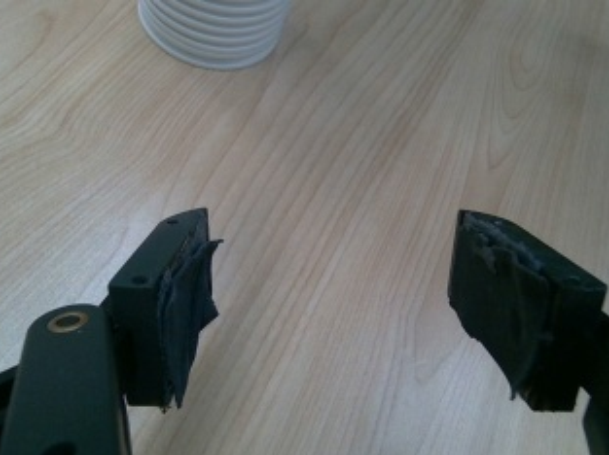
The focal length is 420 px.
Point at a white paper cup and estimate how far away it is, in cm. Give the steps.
Pixel: (218, 34)
Edge pixels: (150, 35), (279, 35)
Size in pixels = 279 - 150 = 129 px
Real size ~ 6.2 cm
Depth = focal length * real size / size in pixels = 420 * 6.2 / 129 = 20.2 cm
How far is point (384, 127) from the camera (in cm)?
22.0
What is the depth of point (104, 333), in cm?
6.7
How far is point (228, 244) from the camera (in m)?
0.170
